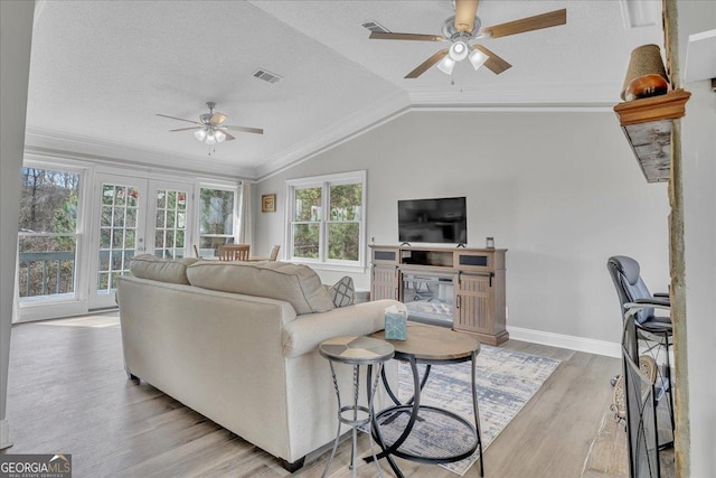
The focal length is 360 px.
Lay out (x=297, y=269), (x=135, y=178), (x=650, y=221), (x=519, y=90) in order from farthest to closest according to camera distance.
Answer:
1. (x=135, y=178)
2. (x=519, y=90)
3. (x=650, y=221)
4. (x=297, y=269)

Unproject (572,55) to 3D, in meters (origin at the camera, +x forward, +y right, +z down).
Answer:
(3.47, 2.04, -1.75)

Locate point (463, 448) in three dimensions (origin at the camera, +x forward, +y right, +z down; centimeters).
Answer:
(200, 58, 115)

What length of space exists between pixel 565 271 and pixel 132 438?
4.21m

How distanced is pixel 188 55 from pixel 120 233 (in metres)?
3.36

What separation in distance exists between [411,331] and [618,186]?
10.3 feet

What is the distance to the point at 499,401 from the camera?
104 inches

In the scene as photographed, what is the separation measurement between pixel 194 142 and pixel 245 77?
213 cm

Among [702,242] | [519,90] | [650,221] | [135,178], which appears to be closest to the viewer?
[702,242]

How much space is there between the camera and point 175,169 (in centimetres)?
637

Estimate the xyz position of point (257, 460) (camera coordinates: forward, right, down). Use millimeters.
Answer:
(1895, -522, 1155)

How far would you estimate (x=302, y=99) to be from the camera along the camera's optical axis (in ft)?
16.6

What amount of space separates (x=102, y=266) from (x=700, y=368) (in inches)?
265

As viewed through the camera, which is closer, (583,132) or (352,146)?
(583,132)

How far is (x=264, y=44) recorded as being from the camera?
379 cm

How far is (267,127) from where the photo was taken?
227 inches

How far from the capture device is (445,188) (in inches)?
195

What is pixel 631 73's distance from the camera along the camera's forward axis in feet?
3.22

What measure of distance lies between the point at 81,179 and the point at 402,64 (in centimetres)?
490

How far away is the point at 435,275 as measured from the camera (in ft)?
15.0

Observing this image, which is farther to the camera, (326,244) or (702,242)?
(326,244)

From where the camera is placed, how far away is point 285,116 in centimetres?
554

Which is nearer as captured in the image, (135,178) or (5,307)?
(5,307)
